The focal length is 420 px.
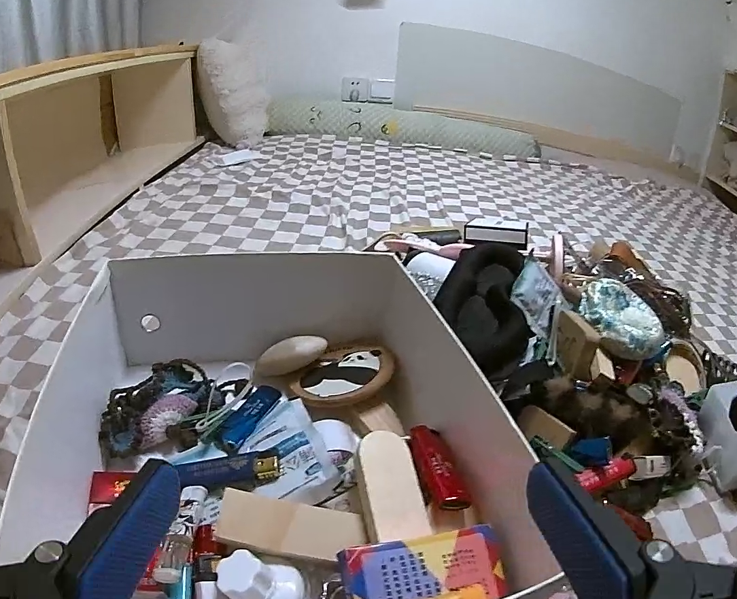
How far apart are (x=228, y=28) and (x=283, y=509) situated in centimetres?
143.4

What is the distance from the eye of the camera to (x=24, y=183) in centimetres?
62.8

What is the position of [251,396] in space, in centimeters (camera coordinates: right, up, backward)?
(-10.0, -8.1, -34.0)

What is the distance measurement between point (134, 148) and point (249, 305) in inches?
37.95

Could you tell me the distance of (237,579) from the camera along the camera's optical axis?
0.577 feet

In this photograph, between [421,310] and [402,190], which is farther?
[402,190]

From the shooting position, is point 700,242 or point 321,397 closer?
point 321,397

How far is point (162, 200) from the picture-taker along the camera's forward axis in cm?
71.5

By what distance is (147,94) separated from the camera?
0.93 m

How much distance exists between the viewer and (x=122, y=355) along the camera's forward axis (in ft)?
1.12

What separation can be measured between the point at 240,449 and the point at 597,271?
429 millimetres

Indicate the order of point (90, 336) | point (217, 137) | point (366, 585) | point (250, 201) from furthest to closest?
1. point (217, 137)
2. point (250, 201)
3. point (90, 336)
4. point (366, 585)

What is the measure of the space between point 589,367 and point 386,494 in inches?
8.16

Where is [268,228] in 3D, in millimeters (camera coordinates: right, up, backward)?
(-162, 118, -670)

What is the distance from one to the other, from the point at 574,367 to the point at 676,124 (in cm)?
164.6

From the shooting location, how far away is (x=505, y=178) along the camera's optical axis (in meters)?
1.05

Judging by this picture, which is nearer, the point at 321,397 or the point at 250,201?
the point at 321,397

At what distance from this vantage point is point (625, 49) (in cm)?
112.3

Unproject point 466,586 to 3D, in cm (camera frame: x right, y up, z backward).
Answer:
(5.2, -14.5, -17.4)

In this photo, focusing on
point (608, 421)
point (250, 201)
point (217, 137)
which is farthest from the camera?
point (217, 137)

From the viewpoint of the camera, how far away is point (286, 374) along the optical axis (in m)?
0.37

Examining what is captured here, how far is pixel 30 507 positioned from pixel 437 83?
1.45 meters

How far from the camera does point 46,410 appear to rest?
0.569ft
